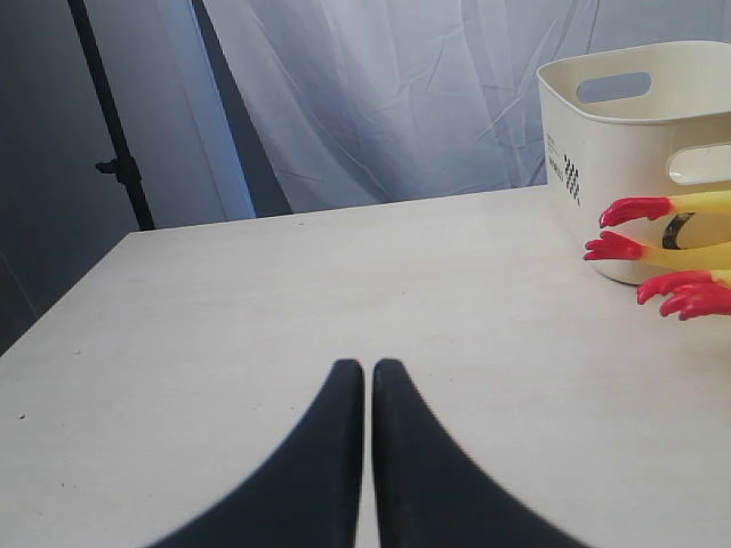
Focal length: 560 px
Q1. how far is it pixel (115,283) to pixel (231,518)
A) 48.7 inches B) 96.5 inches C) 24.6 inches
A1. C) 24.6 inches

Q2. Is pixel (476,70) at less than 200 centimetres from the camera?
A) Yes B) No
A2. A) Yes

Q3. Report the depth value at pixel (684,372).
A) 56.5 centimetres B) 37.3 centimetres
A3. B) 37.3 centimetres

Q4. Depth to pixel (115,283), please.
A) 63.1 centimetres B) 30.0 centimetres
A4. A) 63.1 centimetres

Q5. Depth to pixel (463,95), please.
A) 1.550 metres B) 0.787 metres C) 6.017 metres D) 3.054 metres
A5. B) 0.787 metres

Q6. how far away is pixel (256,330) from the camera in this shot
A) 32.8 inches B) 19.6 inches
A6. B) 19.6 inches

